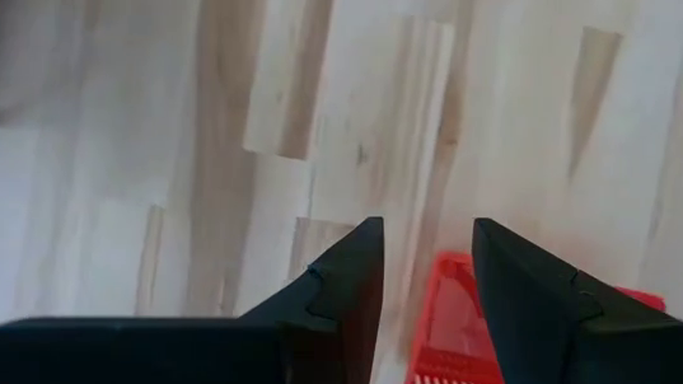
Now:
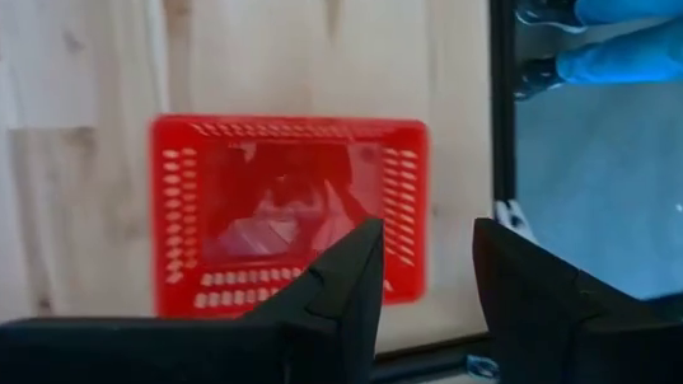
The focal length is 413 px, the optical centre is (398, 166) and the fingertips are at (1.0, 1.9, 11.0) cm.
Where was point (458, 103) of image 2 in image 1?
[674, 259]
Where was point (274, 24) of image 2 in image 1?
[522, 162]
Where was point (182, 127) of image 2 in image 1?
[456, 263]
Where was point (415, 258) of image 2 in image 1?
out of view
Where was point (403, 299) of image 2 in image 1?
out of view
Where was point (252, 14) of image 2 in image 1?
[506, 151]
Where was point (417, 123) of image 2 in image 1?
[658, 299]
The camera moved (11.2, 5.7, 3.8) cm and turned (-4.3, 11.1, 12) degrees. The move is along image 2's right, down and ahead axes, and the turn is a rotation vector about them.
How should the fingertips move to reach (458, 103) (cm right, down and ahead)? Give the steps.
Match in image 1: (674, 259)
Lens distortion: small
Corrected for the turn = (674, 259) rotated by (4.3, -11.1, -12) degrees = (577, 174)
Parallax in x = 577 − 458 = 119 px
Pixels from centre = 577 − 398 = 179 px
Depth = (focal length × move right − pixels from centre × move ahead) / parallax = (413 × 11.2 − 179 × 3.8) / 119 = (4625.6 − 680.2) / 119 = 3945.4 / 119 = 33.2 cm
Right of the camera = (x − centre x) × depth / focal length = (458 − 398) × 33.2 / 413 = 4.8 cm
Down from the camera = (y − centre y) × depth / focal length = (103 − 166) × 33.2 / 413 = -5.1 cm
From the fingertips = (right, down, depth) − fingertips = (4.8, -5.1, 33.2) − (1.0, 1.9, 11.0) = (3.8, -7.0, 22.2) cm
Between the fingers? no
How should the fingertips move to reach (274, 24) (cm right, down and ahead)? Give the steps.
Match in image 1: (522, 162)
Lens distortion: small
Corrected for the turn = (522, 162) rotated by (4.3, -11.1, -12) degrees = (433, 115)
Parallax in x = 433 − 274 = 159 px
Pixels from centre = 433 − 398 = 35 px
Depth = (focal length × move right − pixels from centre × move ahead) / parallax = (413 × 11.2 − 35 × 3.8) / 159 = (4625.6 − 133) / 159 = 4492.6 / 159 = 28.3 cm
Right of the camera = (x − centre x) × depth / focal length = (274 − 398) × 28.3 / 413 = -8.5 cm
Down from the camera = (y − centre y) × depth / focal length = (24 − 166) × 28.3 / 413 = -9.7 cm
From the fingertips = (right, down, depth) − fingertips = (-8.5, -9.7, 28.3) − (1.0, 1.9, 11.0) = (-9.5, -11.6, 17.3) cm
Between the fingers? no
